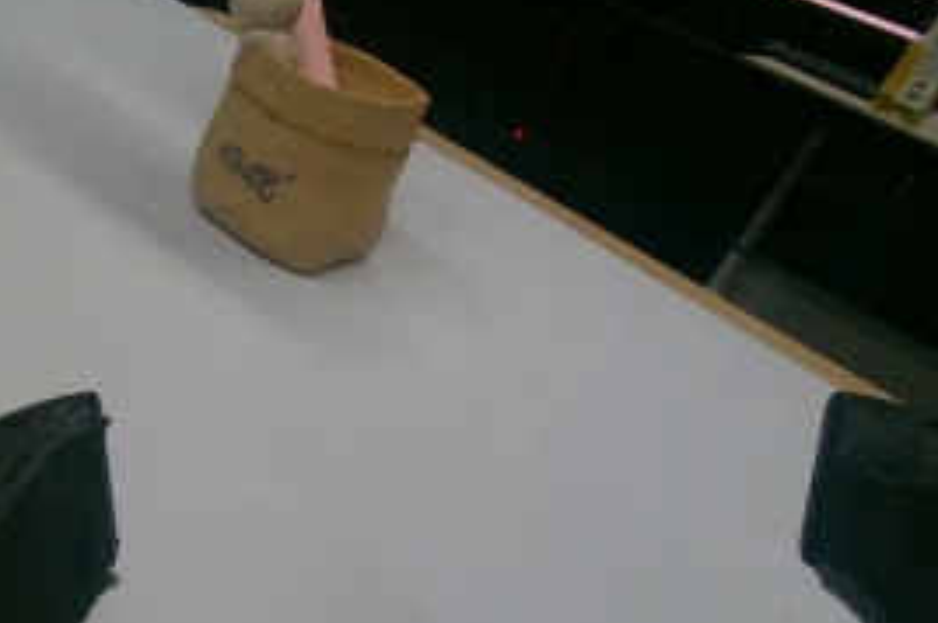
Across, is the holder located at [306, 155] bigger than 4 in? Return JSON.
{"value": false}
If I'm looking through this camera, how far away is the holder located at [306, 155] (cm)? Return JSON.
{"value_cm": 28.8}
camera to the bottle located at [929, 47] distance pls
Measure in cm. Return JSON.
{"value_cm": 106.5}
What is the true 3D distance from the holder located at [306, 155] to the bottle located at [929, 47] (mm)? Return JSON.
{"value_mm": 1168}
